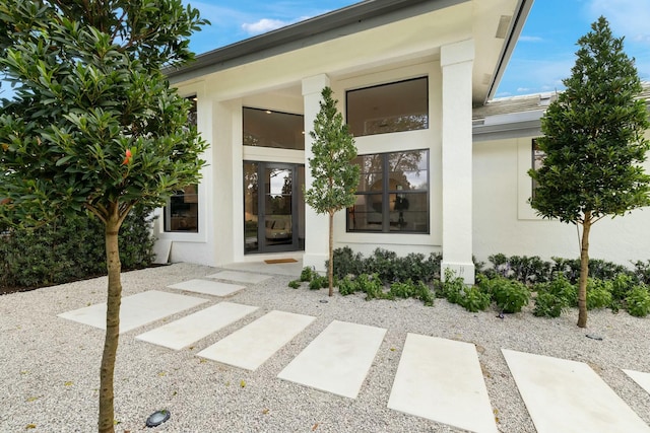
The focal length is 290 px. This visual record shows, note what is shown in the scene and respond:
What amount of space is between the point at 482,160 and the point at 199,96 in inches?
270

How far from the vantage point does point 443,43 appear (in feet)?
15.8

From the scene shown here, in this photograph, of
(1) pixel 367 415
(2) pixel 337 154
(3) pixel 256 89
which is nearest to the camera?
(1) pixel 367 415

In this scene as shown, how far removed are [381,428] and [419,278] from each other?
3.56 metres

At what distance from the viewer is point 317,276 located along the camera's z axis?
548 cm

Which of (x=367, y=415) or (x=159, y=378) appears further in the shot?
(x=159, y=378)

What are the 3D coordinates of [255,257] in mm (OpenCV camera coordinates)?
(-1888, 1102, 7812)

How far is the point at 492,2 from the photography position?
14.3ft

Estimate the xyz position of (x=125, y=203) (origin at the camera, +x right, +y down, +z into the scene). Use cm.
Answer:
(-115, -8, 166)

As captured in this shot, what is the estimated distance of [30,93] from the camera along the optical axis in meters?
1.31

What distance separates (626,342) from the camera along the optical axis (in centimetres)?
307

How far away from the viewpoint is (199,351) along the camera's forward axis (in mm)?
2893

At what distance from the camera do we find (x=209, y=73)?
614 cm

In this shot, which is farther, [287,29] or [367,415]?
[287,29]

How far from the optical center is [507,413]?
2.02 m

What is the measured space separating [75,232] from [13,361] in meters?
3.86

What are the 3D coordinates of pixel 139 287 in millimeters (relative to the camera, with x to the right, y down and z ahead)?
(-3344, 1283, 5195)

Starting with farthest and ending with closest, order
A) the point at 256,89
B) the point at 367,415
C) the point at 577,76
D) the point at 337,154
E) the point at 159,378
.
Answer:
the point at 256,89 > the point at 337,154 > the point at 577,76 > the point at 159,378 > the point at 367,415

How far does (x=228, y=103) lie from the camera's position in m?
7.33

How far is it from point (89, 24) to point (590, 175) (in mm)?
4496

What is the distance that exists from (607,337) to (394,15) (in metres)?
5.01

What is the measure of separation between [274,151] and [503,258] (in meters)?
5.99

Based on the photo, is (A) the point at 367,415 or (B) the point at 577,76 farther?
(B) the point at 577,76
